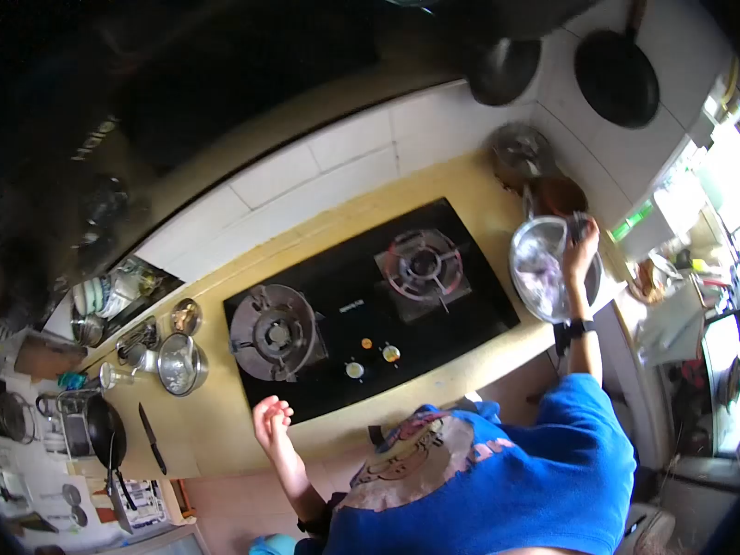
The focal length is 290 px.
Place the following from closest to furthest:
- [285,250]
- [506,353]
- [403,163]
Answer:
1. [506,353]
2. [403,163]
3. [285,250]

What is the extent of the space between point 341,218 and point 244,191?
289 mm

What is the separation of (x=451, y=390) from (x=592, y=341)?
349 mm

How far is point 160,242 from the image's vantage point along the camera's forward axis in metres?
0.59

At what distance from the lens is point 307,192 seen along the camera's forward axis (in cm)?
69.5

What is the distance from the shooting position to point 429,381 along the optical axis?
2.140ft

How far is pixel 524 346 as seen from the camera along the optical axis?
621 millimetres

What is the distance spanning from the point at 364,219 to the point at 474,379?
0.52m

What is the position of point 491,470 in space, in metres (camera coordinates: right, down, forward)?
(0.122, 0.190, 0.214)

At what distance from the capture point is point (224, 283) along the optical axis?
814mm

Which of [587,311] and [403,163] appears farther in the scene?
[403,163]

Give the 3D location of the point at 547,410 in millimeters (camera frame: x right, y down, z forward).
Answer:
(237, 175, 293)

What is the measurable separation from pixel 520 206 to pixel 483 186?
13.8cm

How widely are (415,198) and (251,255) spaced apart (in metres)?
0.51

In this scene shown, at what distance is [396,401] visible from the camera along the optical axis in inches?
25.13

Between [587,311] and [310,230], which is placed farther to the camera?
[310,230]

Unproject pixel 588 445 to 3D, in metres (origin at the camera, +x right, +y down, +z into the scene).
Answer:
(0.209, 0.159, 0.173)

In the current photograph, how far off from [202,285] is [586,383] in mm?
1008

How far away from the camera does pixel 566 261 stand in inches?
18.85

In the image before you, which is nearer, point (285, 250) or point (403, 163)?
point (403, 163)

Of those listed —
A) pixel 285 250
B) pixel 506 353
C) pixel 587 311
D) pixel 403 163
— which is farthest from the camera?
pixel 285 250

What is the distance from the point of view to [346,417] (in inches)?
25.65

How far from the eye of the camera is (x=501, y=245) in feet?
2.43
